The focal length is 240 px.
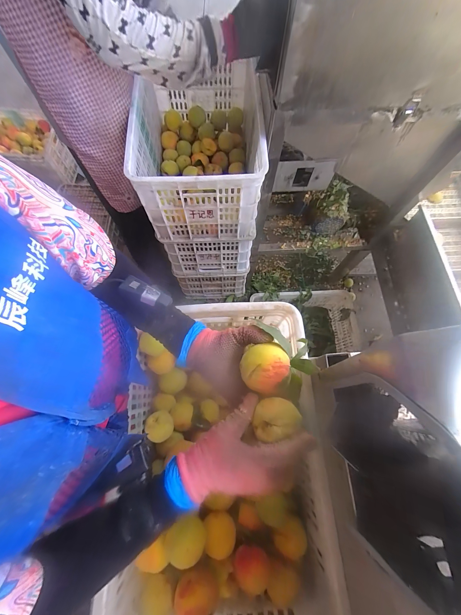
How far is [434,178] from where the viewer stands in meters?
0.831

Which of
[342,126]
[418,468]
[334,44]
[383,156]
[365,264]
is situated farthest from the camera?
[365,264]

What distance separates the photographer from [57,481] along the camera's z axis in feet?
0.697

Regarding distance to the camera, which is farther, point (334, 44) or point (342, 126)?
point (342, 126)

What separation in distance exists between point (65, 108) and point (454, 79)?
926 millimetres

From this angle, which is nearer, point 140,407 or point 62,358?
point 62,358

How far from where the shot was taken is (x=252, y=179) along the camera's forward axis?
0.581 meters

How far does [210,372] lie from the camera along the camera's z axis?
1.192ft

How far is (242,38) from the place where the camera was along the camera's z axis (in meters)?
0.573

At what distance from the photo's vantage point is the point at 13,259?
183 mm

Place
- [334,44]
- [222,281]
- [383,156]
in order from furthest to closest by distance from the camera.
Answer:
[222,281], [383,156], [334,44]

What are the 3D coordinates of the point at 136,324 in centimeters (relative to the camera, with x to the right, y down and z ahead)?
(-14.2, 2.6, 36.8)

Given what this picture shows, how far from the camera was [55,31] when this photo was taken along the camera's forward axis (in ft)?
1.615

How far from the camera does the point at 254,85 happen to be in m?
0.630

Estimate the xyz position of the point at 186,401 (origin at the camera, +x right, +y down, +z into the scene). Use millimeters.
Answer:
(-111, 233, 606)

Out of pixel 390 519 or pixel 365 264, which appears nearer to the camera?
pixel 390 519

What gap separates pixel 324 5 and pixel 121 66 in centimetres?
37.7

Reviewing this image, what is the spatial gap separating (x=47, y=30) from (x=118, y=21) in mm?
210

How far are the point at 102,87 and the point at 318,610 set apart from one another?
1.108 m

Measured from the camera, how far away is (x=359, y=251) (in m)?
1.295

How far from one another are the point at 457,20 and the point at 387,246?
2.759ft

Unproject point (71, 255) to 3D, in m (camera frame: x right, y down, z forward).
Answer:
(-0.175, -0.057, 0.266)

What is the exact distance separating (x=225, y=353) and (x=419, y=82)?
766 mm
